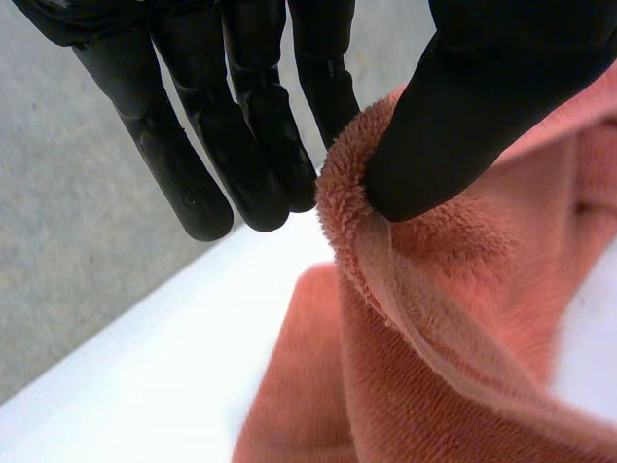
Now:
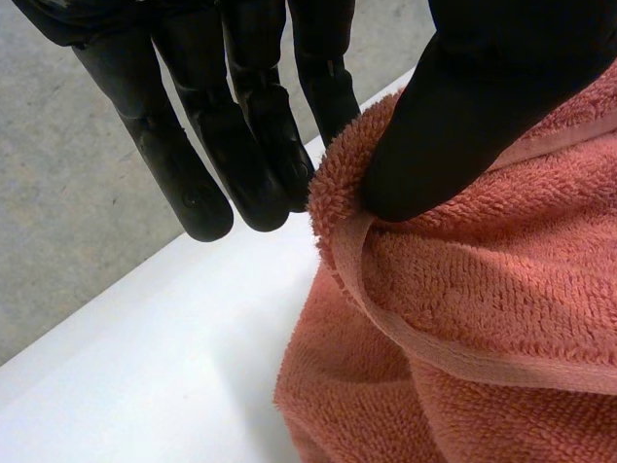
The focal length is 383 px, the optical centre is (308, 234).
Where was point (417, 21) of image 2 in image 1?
[379, 85]
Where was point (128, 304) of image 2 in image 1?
[103, 364]
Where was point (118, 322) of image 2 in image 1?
[92, 383]
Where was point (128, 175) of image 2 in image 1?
[106, 234]
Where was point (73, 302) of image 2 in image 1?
[47, 359]
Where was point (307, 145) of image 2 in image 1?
hidden
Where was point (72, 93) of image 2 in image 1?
[53, 160]
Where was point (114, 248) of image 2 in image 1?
[90, 304]
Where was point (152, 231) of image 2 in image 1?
[128, 286]
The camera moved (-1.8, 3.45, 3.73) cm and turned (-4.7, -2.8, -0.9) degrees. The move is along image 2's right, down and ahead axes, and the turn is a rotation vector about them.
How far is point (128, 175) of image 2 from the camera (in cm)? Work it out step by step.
In image 1: (106, 234)
Lens distortion: small
With the camera's turn undone = (106, 234) rotated by (4.7, 2.8, 0.9) degrees = (129, 200)
Disparity in y = 200 − 175 = 25 px
Pixels from centre = 200 − 234 = -34 px
Depth = (focal length × move down − pixels from centre × move ahead) / disparity = (383 × 3.45 − (-34) × 3.73) / 25 = (1321.35 − (-126.82)) / 25 = 1448.17 / 25 = 57.9 cm
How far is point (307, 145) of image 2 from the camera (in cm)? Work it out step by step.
In image 1: hidden, so can't triangulate
Estimated depth ≈ 68.7 cm
